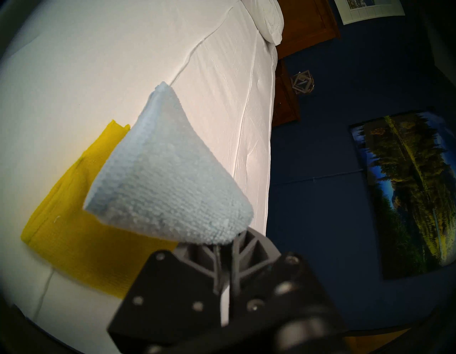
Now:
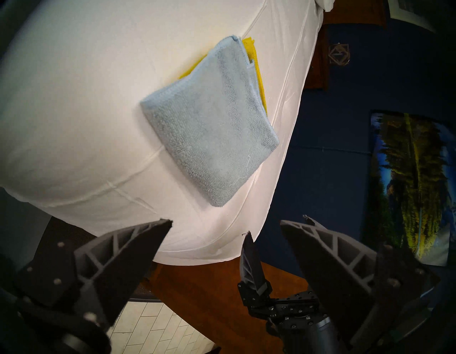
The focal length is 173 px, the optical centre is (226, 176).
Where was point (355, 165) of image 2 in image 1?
[352, 187]
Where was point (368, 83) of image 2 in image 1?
[338, 100]
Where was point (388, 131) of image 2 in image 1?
[374, 141]
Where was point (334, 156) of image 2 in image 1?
[327, 183]
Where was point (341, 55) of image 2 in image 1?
[305, 82]
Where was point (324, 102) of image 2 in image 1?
[301, 132]
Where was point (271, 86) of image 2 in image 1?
[218, 151]
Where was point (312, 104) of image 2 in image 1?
[290, 137]
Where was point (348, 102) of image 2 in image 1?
[324, 125]
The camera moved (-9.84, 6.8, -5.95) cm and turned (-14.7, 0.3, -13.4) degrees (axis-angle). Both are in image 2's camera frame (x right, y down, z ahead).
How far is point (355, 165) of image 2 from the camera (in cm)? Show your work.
Match in image 1: (352, 187)
Lens distortion: too large to triangulate
Depth ≈ 114.5 cm
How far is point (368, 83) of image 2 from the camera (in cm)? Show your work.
Match in image 1: (338, 100)
Lens distortion: too large to triangulate
Depth ≈ 140.0 cm
